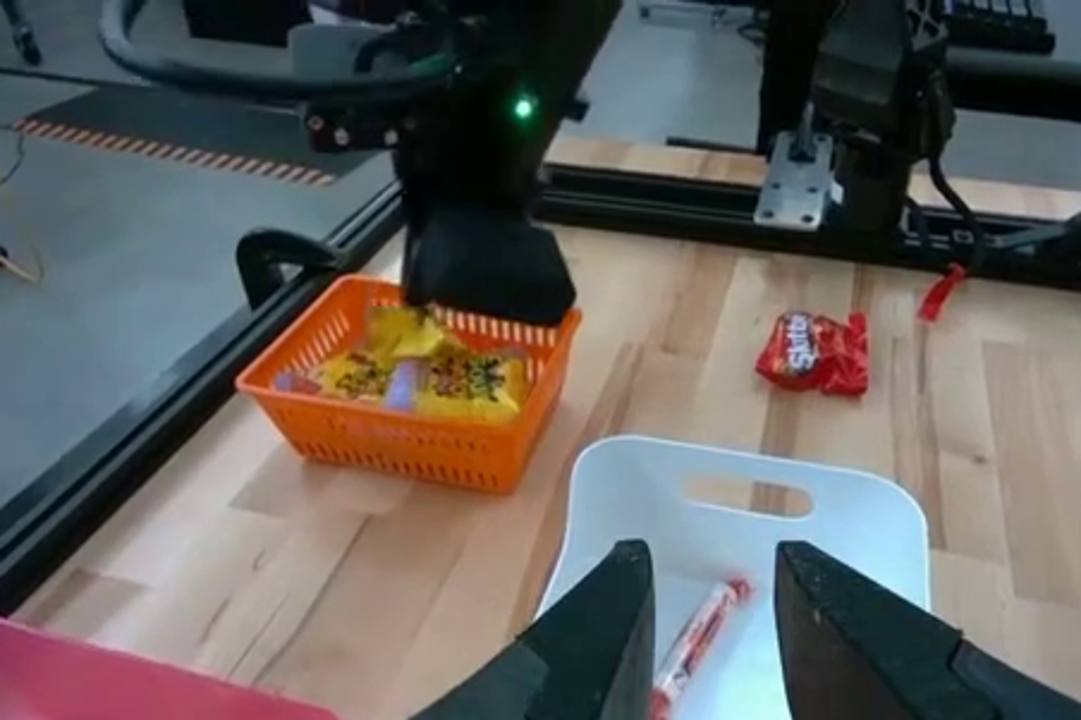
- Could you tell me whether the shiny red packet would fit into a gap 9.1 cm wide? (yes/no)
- yes
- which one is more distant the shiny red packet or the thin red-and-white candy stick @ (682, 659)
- the shiny red packet
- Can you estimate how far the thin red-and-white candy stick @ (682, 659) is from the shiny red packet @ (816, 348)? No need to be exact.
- 23 cm
